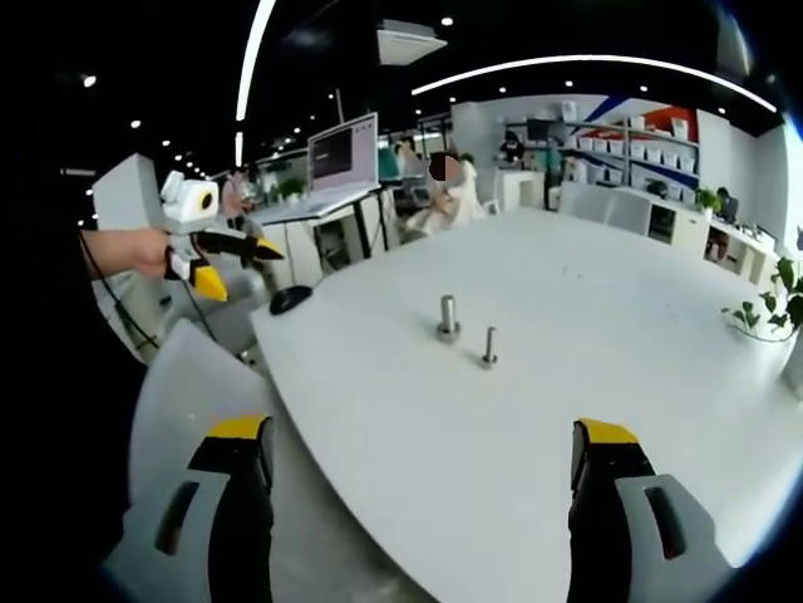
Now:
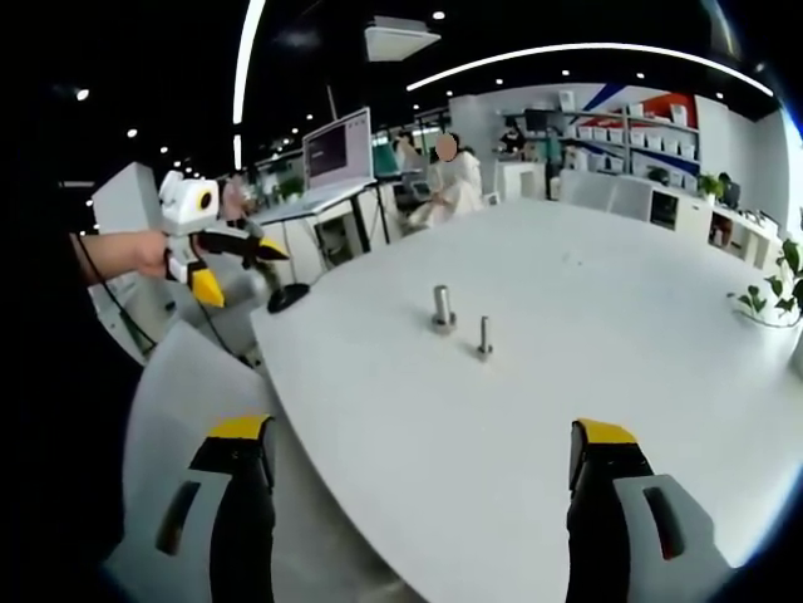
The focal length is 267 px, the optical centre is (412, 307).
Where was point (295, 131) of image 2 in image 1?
[297, 130]
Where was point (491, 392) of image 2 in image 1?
[494, 400]
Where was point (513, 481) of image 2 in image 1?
[517, 485]
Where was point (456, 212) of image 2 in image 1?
[455, 220]
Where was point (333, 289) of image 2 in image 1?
[336, 293]
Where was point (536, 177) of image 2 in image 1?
[535, 187]
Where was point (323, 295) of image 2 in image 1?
[326, 299]
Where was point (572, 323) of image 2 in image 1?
[572, 334]
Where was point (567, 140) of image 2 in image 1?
[568, 150]
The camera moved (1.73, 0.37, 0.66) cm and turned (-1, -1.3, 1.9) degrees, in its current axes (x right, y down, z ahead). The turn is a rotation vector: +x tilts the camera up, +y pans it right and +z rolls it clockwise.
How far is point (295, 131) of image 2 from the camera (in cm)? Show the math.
Same point in image 1: (297, 130)
Lens distortion: too large to triangulate
Estimated depth ≈ 402.4 cm
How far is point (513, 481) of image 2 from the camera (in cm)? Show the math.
Same point in image 1: (517, 485)
Lens distortion: too large to triangulate
Estimated depth ≈ 18.3 cm
